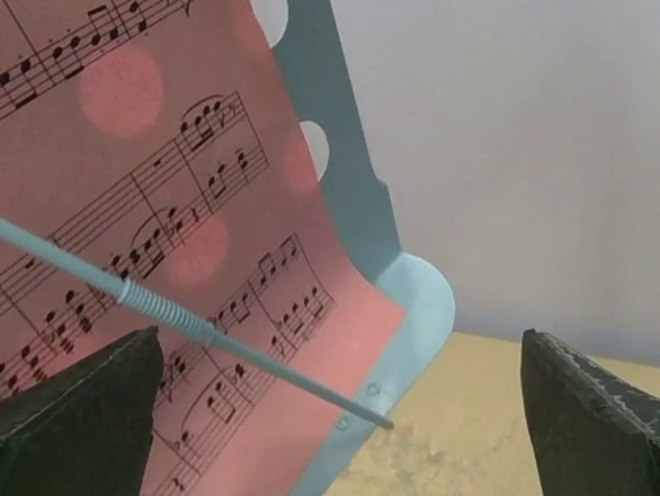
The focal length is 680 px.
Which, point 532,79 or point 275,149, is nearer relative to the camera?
point 275,149

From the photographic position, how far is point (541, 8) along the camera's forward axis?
1.837 ft

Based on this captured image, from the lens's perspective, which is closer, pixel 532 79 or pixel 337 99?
pixel 337 99

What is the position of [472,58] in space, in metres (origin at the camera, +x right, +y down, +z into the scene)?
(0.134, -0.178, 0.622)

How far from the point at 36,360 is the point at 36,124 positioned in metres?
0.05

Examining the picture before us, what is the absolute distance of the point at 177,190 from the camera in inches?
6.73

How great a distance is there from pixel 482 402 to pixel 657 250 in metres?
0.24

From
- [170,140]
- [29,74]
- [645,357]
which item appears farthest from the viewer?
[645,357]

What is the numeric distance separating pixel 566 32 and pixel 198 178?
0.48 m

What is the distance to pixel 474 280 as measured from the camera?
79.0cm

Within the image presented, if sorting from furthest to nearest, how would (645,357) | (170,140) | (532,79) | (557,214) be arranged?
(645,357)
(557,214)
(532,79)
(170,140)

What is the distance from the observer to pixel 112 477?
0.403 ft

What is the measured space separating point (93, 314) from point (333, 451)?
0.253ft

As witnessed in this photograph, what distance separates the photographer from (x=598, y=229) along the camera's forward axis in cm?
66.4

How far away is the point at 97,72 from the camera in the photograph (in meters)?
0.15

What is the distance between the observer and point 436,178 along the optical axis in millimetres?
729

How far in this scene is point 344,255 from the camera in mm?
226

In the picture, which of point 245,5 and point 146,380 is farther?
point 245,5

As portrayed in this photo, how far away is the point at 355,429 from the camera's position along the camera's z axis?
19.7 centimetres

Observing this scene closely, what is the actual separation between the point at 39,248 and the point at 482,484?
1.930ft

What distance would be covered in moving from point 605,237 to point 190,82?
59.0cm

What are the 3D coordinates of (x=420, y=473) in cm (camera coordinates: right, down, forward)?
(9.2, 22.5, 67.5)

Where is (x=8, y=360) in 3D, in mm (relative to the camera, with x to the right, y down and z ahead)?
(-66, 23, 144)
